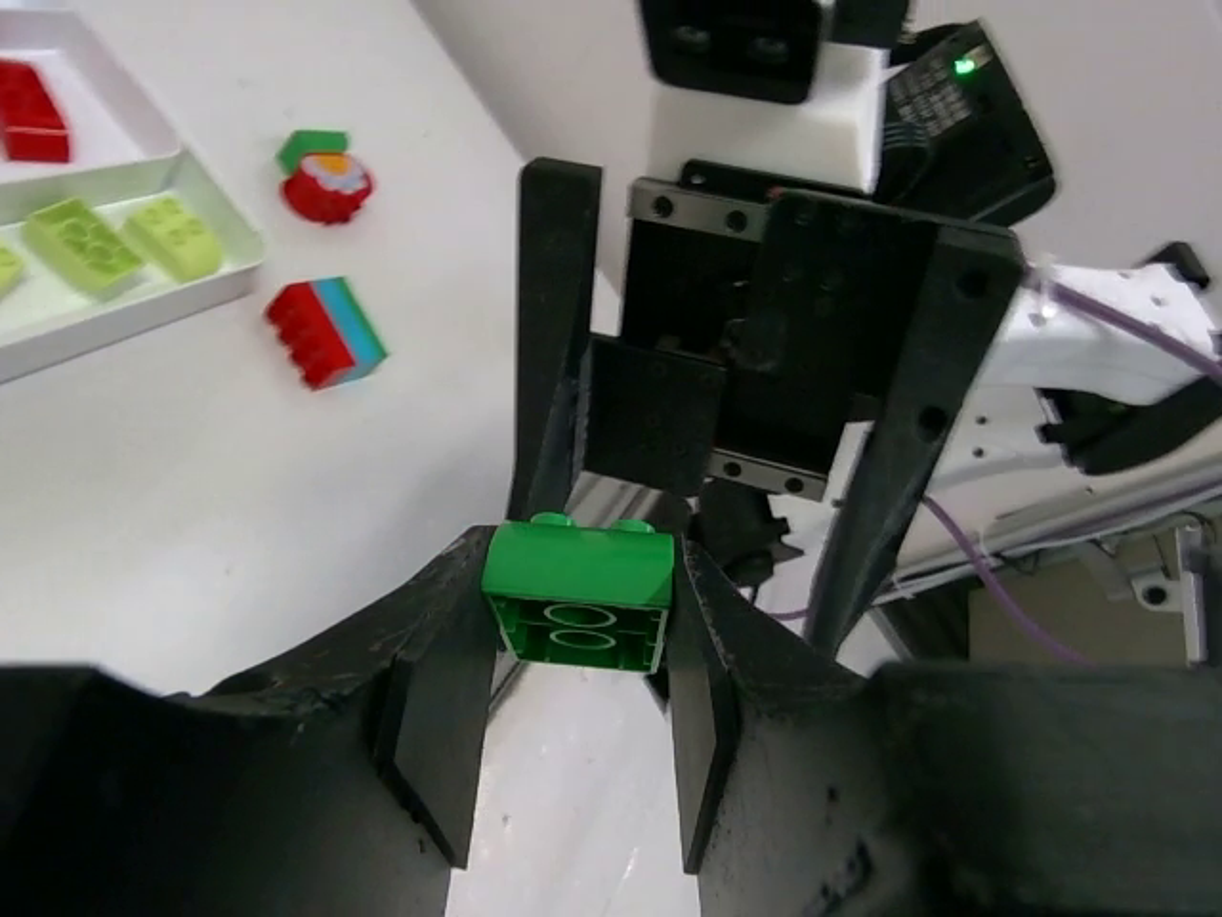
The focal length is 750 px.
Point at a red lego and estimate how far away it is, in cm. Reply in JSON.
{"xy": [31, 123], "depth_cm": 40.6}
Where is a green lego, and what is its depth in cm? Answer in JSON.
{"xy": [167, 234], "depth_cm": 43.6}
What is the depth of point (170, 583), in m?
0.382
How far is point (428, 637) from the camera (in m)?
0.090
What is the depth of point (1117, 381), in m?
0.397
